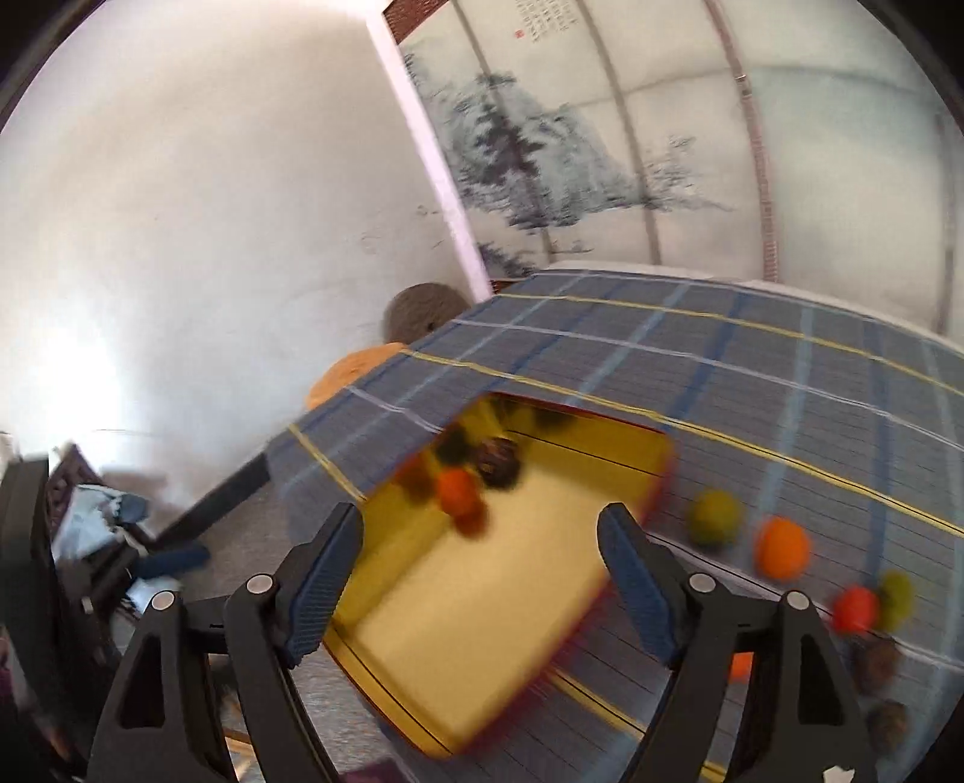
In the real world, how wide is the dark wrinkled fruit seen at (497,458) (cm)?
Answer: ~3.7 cm
